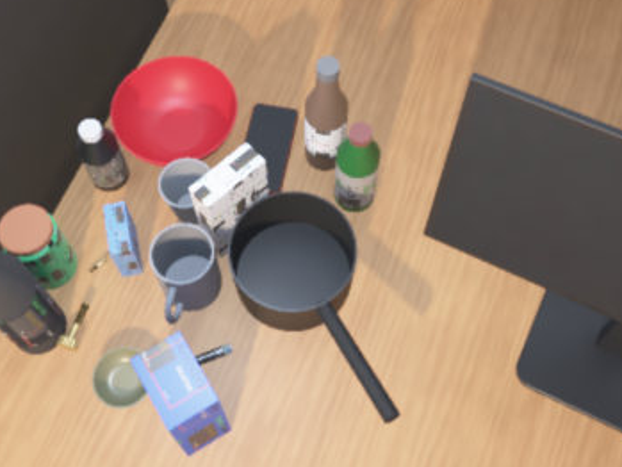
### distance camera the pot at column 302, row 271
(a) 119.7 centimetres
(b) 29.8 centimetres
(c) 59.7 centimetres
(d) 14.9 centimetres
(a) 119.7 centimetres

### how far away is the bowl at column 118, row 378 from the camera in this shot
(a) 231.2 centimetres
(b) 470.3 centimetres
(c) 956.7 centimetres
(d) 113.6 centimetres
(d) 113.6 centimetres

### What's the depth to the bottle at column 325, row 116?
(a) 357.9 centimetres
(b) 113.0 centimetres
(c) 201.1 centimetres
(b) 113.0 centimetres

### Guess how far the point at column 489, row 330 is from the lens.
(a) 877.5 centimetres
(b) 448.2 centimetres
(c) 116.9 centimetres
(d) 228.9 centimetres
(c) 116.9 centimetres

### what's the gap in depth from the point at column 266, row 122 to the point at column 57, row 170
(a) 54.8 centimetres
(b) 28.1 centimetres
(a) 54.8 centimetres

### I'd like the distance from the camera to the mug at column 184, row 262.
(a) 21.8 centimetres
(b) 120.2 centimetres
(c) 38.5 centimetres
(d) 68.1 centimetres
(b) 120.2 centimetres

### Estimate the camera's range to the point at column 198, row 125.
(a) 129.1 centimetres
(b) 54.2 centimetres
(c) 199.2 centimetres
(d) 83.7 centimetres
(a) 129.1 centimetres

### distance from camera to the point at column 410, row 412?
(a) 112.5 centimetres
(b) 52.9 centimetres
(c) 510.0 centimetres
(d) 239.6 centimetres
(a) 112.5 centimetres

